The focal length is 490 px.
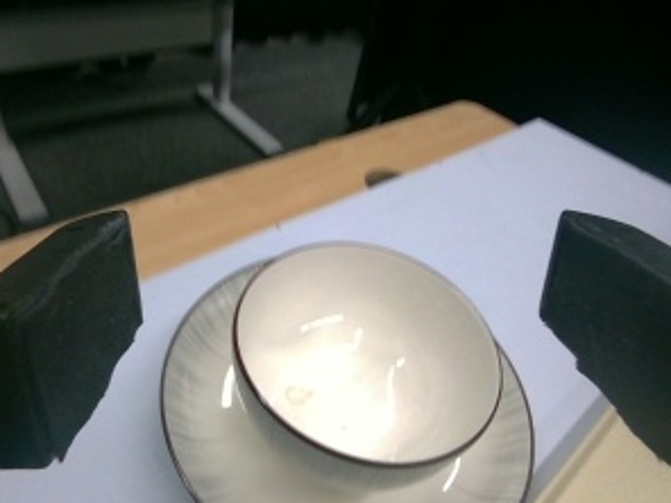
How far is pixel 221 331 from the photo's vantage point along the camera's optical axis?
267mm

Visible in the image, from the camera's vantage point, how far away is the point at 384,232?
15.30 inches

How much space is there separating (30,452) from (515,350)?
30.4 cm

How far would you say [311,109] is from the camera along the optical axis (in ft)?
6.47

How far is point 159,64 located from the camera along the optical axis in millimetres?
2082

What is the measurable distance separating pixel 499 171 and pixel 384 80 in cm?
105.7

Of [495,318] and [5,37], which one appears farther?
[5,37]

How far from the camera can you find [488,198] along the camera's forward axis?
1.492 feet

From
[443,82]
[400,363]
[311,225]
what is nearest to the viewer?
[400,363]

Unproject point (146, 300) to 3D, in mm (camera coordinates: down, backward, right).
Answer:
(30, -296, -116)

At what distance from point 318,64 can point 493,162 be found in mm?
2016

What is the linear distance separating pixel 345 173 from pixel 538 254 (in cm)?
18.7

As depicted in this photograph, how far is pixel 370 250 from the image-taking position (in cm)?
25.3

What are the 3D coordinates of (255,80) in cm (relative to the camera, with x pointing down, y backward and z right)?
(-73.0, -209.3, -34.5)

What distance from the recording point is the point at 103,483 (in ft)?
0.70

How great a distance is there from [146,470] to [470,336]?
16.3cm

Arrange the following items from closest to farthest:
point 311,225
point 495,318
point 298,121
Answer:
1. point 495,318
2. point 311,225
3. point 298,121

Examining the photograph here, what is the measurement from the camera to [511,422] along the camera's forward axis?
248 millimetres

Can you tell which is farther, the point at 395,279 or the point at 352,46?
the point at 352,46

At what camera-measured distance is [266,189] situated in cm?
43.6

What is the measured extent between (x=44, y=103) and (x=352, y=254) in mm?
1832

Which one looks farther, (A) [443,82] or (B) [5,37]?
(B) [5,37]

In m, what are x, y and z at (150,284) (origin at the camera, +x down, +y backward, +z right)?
(0.021, -0.307, -0.118)
